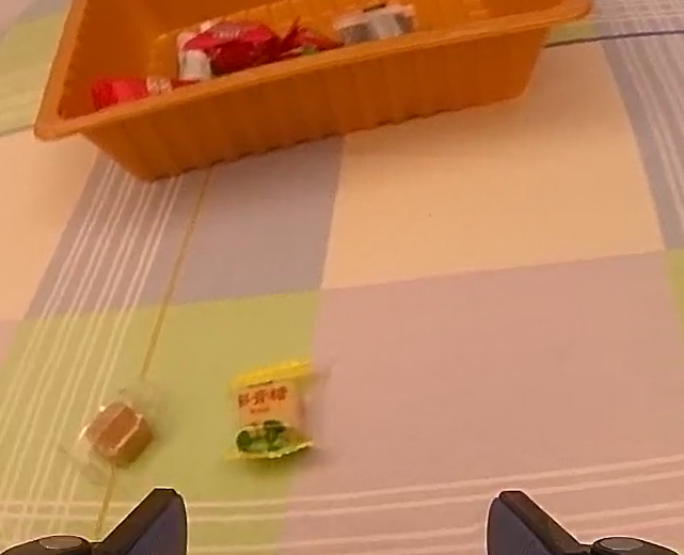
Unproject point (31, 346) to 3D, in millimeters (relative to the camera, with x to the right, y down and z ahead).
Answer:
(-145, 31, 352)

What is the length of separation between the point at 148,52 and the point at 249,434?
32.3 centimetres

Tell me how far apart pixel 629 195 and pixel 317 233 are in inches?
5.62

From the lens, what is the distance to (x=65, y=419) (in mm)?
318

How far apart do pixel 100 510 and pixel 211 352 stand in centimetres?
8.1

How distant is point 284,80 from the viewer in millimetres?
366

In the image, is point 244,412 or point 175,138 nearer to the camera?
point 244,412

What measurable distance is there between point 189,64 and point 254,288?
6.55 inches

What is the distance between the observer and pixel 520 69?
38.6 cm

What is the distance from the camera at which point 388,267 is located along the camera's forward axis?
0.34 meters

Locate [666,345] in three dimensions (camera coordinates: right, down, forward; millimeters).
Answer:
(122, 25, 283)

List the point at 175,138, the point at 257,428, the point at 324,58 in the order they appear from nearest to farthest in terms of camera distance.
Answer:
the point at 257,428 → the point at 324,58 → the point at 175,138

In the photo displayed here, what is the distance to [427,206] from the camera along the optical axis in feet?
1.19

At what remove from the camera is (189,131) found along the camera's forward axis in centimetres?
38.9

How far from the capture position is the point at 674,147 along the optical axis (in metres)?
0.36

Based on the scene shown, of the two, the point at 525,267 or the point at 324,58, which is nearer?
the point at 525,267

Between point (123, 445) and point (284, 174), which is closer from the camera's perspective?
point (123, 445)

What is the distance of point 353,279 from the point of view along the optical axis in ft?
1.11

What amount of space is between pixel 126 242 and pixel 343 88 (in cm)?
13.2

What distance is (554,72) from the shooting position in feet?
1.38

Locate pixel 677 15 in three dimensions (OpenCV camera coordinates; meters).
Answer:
(0.203, -0.161, 0.438)

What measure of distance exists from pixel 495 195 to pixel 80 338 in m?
0.20

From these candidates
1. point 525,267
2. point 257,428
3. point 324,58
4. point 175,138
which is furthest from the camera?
point 175,138
